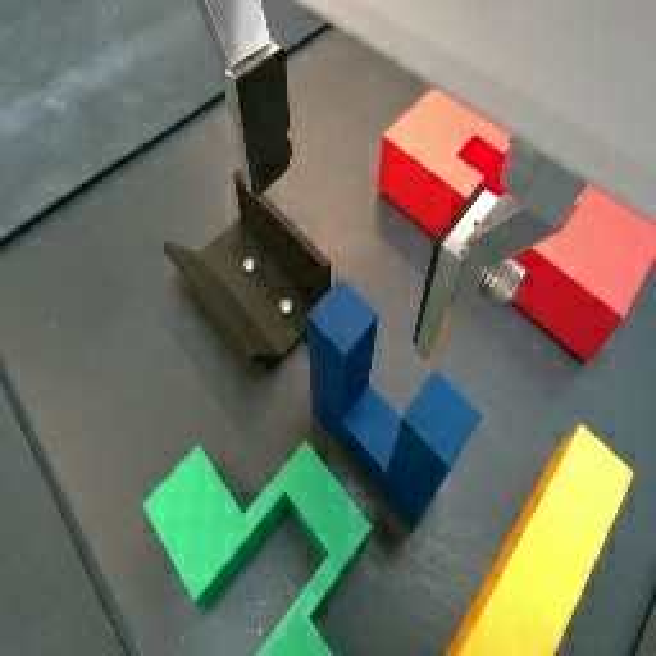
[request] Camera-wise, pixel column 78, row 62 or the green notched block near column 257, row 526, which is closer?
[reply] the green notched block near column 257, row 526
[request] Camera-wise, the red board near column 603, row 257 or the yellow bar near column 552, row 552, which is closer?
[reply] the yellow bar
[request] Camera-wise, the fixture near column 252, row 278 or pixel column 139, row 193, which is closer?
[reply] the fixture near column 252, row 278
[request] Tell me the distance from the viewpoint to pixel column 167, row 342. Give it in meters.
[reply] about 0.345 m
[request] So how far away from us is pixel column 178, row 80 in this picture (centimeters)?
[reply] about 46.7 cm
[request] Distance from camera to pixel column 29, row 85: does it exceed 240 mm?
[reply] yes
